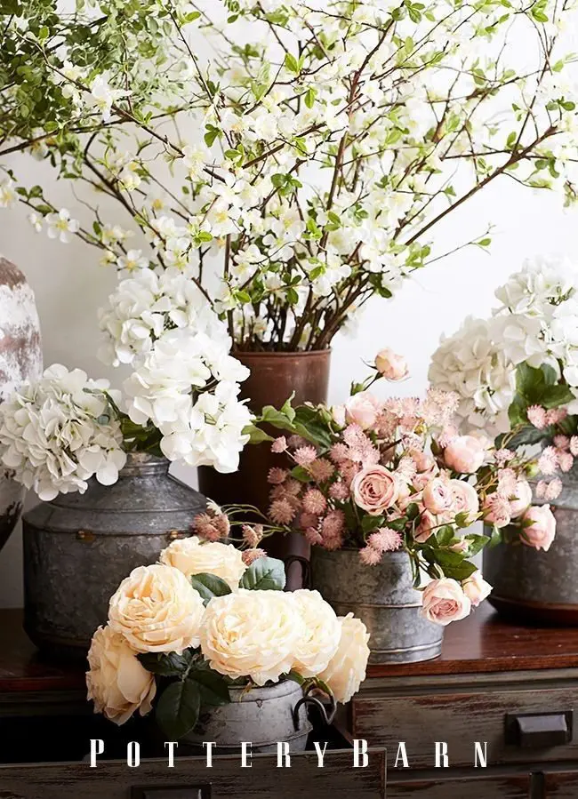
Of the cream rose at 117,678 and the copper vase at 259,456, the more distant from the viewpoint is the copper vase.
The flower arrangement in bucket at 396,499 lies at roughly 1.97 meters from the camera.
To fit around the green leaf at 179,708, the fingers should spread 0.05 meters.
